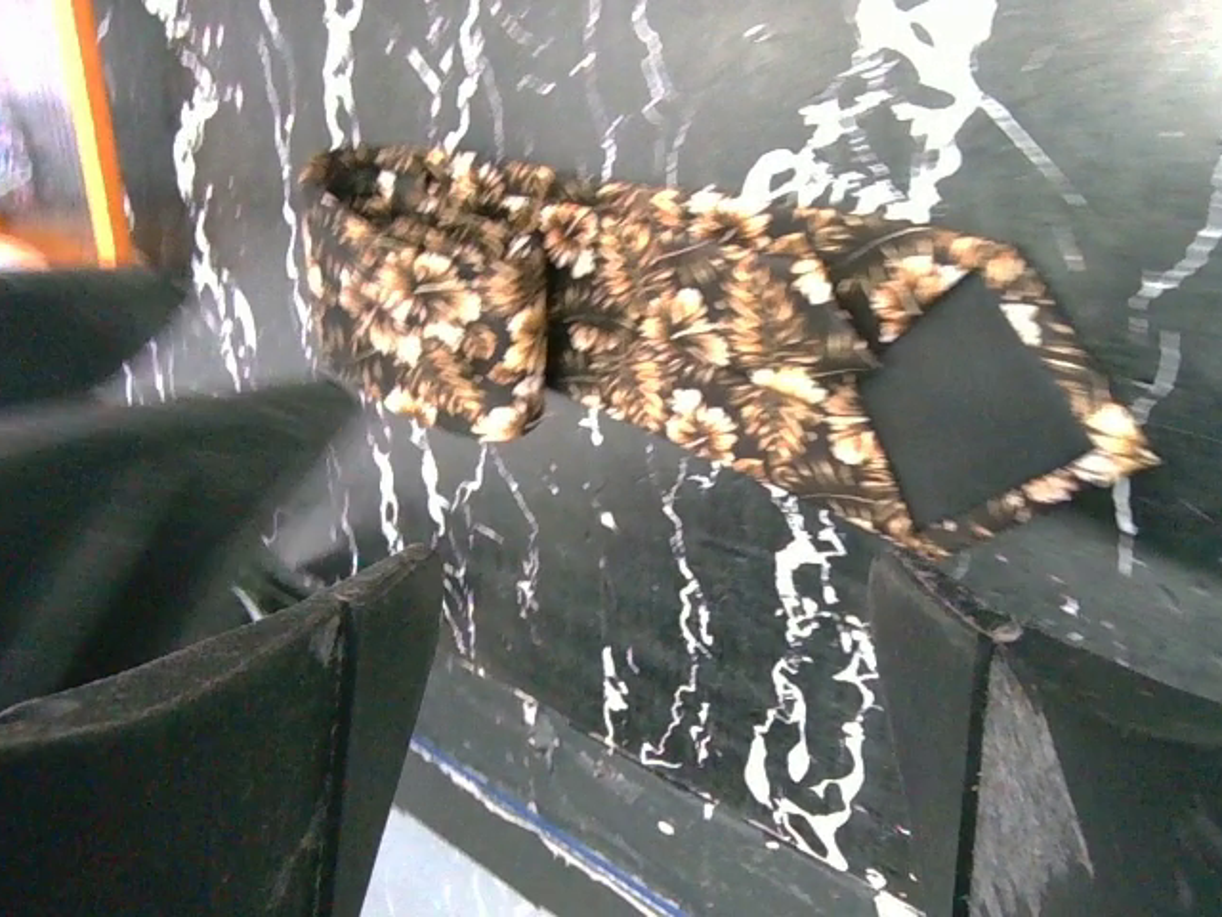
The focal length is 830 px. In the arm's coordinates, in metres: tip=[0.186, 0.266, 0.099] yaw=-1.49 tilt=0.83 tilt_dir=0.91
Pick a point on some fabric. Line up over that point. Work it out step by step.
Fabric: pixel (707, 310)
Spot straight below the gripper: (858, 450)
Error right in the picture: about -0.042 m
Error up in the picture: about 0.032 m
Picture right, in the arm's axes = (cos(yaw), sin(yaw)) = (cos(-1.49), sin(-1.49)) = (0.081, -0.997)
Picture up, in the arm's axes = (-sin(yaw), cos(yaw)) = (0.997, 0.081)
Move = error right * picture right + error up * picture up = -0.042 * (0.081, -0.997) + 0.032 * (0.997, 0.081) = (0.029, 0.044) m
New position = tip + move = (0.186, 0.266) + (0.029, 0.044) = (0.215, 0.310) m
Length of the move = sqrt(0.029^2 + 0.044^2) = 0.053 m
Lined up to begin with (within 0.02 m)? 0.053 >= 0.02, so no
